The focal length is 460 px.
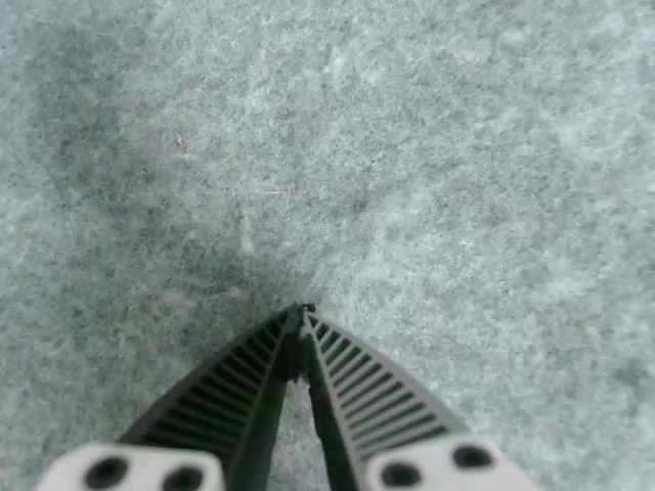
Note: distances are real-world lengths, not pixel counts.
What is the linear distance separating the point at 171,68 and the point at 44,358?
97 millimetres

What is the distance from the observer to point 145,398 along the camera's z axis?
13.6 cm

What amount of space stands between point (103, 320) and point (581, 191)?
14.4 centimetres

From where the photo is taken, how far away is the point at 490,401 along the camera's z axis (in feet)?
0.416

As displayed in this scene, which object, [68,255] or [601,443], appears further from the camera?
[68,255]

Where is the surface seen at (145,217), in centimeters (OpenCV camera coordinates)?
(-5.6, -0.9, 14.1)

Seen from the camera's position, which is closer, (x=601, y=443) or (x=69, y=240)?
(x=601, y=443)

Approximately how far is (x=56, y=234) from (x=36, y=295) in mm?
19

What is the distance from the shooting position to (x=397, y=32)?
0.138 metres

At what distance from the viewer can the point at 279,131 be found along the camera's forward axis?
5.48 inches

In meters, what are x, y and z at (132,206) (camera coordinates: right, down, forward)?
(-0.060, -0.012, 0.142)

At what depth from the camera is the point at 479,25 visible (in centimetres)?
13.6

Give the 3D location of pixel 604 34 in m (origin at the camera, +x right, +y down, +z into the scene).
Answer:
(0.079, -0.061, 0.133)

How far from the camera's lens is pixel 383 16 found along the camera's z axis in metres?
0.139

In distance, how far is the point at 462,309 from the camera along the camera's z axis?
5.11 inches

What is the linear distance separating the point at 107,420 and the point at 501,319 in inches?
4.64

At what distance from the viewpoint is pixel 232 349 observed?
105 mm

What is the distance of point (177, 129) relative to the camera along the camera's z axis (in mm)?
142

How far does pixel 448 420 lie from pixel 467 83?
0.097m

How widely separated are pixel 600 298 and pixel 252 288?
0.318 ft
